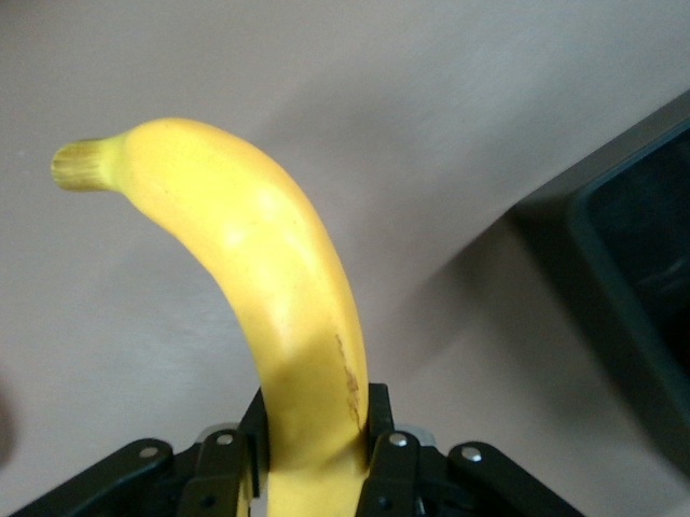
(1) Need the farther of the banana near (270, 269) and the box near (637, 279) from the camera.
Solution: Looks like the box.
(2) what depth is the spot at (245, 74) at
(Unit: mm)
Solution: It's 276 mm away.
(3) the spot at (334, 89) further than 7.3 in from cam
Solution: yes
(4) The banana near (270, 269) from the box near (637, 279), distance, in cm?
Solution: It comes to 28.0 cm.
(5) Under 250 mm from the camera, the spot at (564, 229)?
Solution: yes
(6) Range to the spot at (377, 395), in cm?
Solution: I'd say 14.8 cm.
